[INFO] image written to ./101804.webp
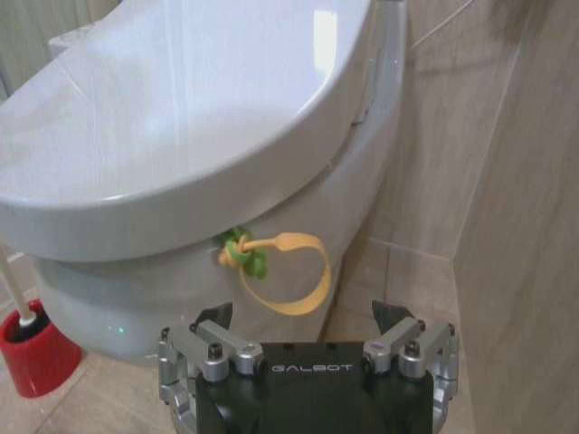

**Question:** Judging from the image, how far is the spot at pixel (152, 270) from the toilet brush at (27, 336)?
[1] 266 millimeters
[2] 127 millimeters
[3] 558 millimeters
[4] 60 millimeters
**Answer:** 3

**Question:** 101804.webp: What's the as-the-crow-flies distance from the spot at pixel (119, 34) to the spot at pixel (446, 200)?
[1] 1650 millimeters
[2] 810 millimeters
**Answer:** 2

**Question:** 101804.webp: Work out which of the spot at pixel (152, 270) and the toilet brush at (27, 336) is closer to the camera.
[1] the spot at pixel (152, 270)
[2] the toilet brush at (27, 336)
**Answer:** 1

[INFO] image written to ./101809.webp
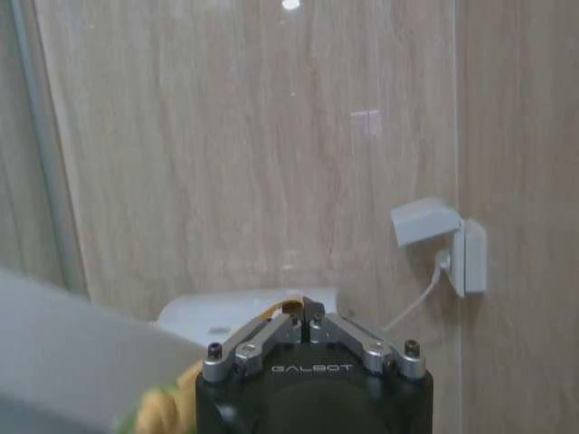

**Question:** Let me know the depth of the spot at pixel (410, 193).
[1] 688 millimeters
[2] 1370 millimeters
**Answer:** 1

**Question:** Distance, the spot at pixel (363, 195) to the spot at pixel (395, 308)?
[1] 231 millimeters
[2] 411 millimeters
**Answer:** 1

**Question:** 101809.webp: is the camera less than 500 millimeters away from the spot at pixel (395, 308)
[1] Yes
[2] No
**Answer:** 2

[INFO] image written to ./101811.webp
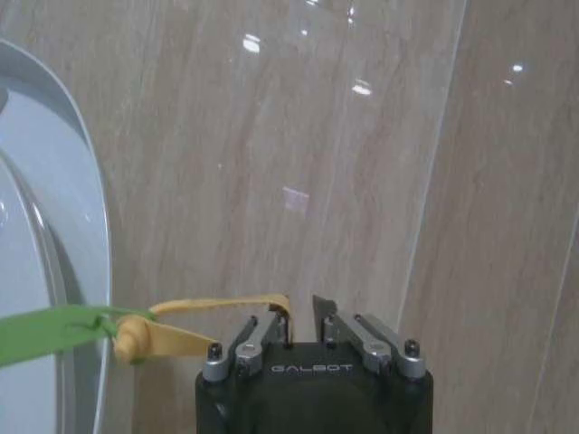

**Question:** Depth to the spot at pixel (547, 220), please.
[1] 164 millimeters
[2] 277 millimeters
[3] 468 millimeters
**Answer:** 2

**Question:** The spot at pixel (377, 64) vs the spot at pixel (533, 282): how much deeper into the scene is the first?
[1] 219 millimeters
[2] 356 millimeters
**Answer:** 1

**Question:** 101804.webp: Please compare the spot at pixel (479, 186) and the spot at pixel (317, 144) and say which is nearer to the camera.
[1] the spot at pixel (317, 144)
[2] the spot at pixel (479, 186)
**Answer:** 1

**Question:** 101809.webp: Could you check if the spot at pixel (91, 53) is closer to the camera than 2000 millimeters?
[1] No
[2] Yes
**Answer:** 2

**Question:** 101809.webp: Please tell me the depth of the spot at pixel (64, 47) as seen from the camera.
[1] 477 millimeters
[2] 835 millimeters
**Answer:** 2

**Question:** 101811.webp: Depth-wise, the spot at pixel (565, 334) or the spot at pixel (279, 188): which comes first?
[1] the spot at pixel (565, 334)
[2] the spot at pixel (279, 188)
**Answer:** 1

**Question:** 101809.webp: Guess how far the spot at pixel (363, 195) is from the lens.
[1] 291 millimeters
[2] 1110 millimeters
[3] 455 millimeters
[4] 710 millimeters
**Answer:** 4

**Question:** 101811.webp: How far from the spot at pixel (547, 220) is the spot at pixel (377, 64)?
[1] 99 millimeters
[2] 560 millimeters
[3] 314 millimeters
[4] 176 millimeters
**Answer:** 3

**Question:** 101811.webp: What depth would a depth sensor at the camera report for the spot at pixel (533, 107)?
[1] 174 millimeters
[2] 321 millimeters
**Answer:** 2

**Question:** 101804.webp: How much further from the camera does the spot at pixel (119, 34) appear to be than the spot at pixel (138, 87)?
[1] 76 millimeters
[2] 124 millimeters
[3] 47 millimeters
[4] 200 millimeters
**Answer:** 1

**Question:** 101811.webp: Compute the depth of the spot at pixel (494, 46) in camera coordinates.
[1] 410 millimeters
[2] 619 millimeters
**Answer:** 1

